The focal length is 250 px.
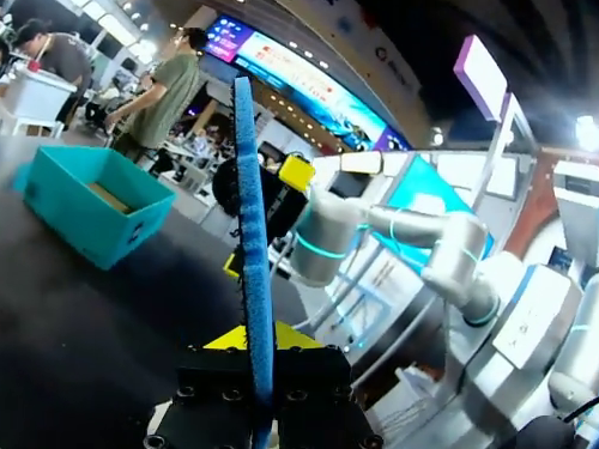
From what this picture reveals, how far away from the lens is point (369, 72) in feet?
16.805

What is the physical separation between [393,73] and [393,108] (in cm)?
91.8

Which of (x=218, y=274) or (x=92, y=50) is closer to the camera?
(x=218, y=274)

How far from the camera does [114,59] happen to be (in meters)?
4.191

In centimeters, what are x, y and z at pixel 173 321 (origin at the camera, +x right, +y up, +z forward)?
(-25.1, -20.0, 44.2)

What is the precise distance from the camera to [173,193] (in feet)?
2.349

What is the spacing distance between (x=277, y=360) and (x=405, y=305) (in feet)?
7.298

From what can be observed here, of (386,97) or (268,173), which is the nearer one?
(268,173)

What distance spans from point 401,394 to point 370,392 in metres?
1.121

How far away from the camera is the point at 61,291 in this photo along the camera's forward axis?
0.886 ft

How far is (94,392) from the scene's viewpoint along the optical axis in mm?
189

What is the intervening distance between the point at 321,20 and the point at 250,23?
2.036m

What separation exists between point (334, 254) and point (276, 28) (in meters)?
7.178

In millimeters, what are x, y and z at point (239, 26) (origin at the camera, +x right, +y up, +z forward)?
(-1502, 5680, 5488)

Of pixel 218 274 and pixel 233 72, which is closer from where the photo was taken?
pixel 218 274

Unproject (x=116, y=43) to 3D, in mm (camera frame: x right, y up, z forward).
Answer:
(-4478, 4768, 3972)

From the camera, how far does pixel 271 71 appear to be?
608.7 centimetres

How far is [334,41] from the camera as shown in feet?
15.669

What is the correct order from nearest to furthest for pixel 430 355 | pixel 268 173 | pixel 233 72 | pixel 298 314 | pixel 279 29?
pixel 268 173 < pixel 298 314 < pixel 430 355 < pixel 279 29 < pixel 233 72

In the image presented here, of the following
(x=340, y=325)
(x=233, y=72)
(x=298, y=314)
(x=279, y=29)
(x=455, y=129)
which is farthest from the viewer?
(x=233, y=72)

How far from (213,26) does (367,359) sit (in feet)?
27.155

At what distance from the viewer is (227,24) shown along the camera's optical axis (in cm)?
541.3

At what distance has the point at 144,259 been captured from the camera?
54.7 cm
